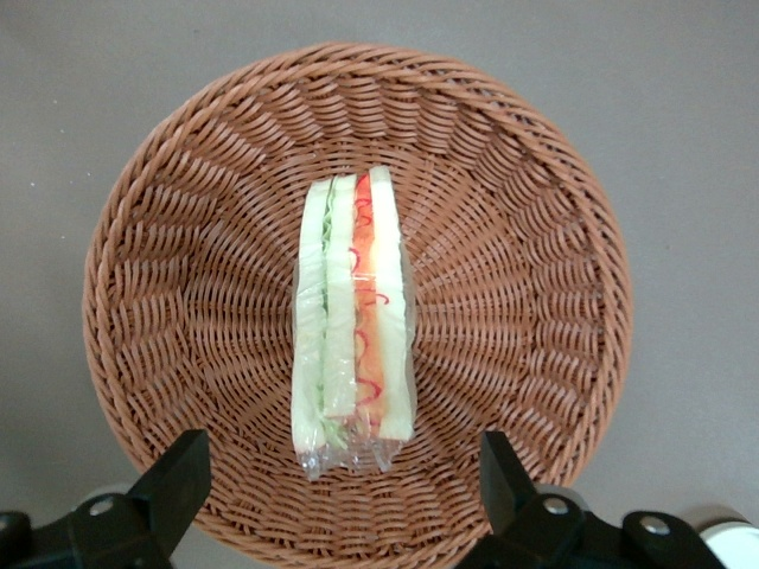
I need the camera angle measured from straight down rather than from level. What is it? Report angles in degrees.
7 degrees

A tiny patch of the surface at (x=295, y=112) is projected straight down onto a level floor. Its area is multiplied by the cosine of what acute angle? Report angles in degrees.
62 degrees

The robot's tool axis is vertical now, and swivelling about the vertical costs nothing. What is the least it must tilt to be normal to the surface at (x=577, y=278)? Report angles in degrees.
63 degrees

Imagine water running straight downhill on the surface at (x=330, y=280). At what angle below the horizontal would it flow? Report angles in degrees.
45 degrees

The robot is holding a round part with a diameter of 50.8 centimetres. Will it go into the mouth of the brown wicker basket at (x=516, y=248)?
No

